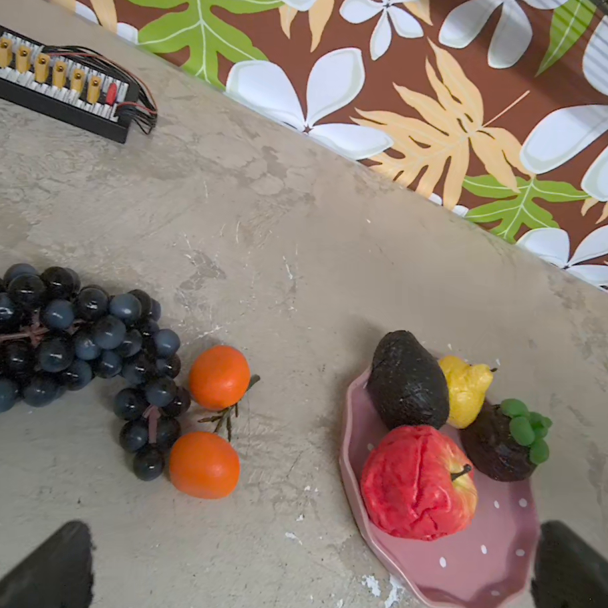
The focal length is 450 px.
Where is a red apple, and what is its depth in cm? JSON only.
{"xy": [417, 476], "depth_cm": 28.5}
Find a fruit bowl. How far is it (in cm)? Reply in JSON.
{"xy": [466, 571], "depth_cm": 34.0}
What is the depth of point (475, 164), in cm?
63.7
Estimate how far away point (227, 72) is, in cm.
55.6
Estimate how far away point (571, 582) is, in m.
0.082
